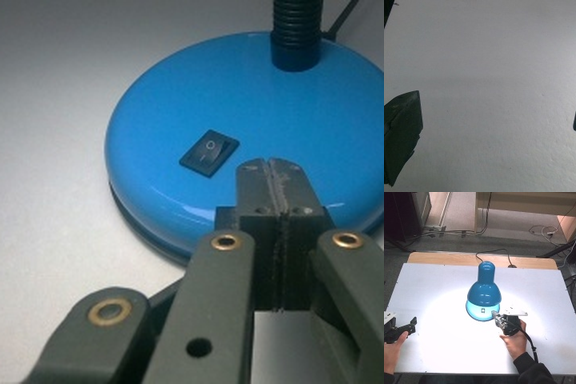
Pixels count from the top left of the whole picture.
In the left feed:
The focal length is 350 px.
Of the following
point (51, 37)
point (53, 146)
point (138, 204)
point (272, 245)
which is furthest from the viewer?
point (51, 37)

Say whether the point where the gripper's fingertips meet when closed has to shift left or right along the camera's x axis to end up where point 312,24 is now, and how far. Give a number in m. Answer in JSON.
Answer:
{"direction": "right", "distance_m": 0.028}

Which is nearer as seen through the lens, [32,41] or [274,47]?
[274,47]

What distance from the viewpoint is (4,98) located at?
0.760 feet

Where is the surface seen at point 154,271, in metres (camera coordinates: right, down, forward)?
(-0.014, 0.031, 0.140)

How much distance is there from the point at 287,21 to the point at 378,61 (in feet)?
0.281

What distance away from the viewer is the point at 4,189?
182 mm

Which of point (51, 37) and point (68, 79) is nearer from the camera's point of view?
point (68, 79)

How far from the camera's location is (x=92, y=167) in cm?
18.2

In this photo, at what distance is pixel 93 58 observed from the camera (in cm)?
24.6

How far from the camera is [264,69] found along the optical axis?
0.165 m

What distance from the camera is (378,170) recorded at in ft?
0.400

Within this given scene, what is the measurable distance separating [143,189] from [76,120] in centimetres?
9.3

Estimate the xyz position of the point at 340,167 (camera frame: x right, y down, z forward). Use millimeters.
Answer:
(56, -9, 125)

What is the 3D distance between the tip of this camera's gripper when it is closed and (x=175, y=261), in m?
0.048

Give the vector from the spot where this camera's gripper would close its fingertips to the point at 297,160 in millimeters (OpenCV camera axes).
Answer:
(16, -18, 20)

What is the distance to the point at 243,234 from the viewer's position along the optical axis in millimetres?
72

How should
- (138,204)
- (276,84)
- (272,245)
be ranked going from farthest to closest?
(276,84)
(138,204)
(272,245)

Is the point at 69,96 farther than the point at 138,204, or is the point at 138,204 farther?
the point at 69,96

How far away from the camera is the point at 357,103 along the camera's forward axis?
14.2 cm

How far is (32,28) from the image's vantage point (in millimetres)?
287

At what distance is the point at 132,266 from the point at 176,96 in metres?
0.078

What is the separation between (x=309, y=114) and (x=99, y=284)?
4.31 inches

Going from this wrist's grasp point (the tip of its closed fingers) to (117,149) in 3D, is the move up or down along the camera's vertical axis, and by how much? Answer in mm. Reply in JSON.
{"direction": "up", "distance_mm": 24}

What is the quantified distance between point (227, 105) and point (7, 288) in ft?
0.385

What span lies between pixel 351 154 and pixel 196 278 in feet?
0.311

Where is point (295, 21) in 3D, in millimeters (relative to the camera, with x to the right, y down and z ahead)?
(44, -73, 144)
